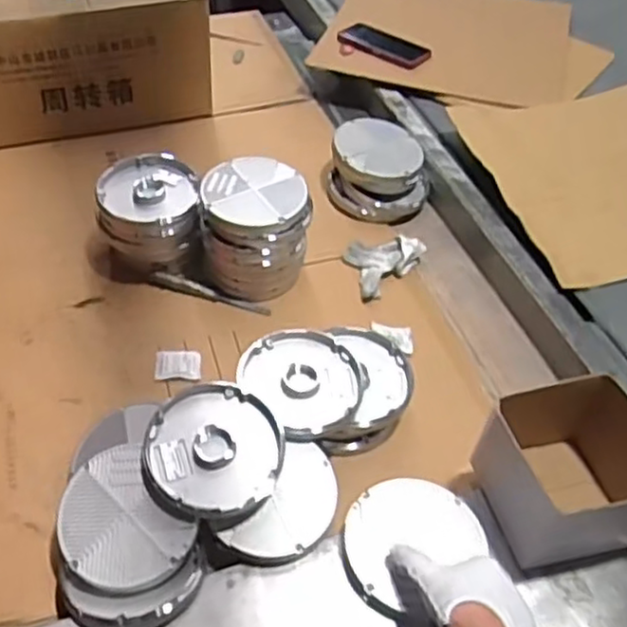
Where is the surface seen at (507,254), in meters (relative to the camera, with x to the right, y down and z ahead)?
(0.282, -0.087, 1.054)

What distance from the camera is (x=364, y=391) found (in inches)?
33.40

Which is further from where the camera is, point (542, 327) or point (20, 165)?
point (20, 165)

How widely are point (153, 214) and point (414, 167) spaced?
0.45 metres

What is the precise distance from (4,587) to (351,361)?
44.9cm

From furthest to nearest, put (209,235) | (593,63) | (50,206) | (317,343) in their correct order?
1. (593,63)
2. (50,206)
3. (209,235)
4. (317,343)

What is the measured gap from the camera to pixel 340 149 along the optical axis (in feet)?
3.71

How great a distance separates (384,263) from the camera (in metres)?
1.07

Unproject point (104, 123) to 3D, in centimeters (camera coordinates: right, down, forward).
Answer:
(-37.9, -34.5, 125.3)

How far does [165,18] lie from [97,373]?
0.64m

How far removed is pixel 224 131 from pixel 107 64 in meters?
0.24

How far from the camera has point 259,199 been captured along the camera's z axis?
37.13 inches

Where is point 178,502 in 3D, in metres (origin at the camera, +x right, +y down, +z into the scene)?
(-0.133, 0.185, 0.694)

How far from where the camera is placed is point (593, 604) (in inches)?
28.77

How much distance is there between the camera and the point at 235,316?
3.222 feet

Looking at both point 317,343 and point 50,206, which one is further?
point 50,206

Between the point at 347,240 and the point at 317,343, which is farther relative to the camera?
the point at 347,240

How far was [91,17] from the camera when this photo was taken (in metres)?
1.12

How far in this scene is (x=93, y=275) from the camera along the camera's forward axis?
1.02m

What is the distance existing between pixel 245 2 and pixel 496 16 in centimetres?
133.9

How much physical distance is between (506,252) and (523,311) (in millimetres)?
97

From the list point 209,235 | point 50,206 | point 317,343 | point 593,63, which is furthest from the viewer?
point 593,63

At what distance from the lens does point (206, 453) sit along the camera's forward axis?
0.73 meters
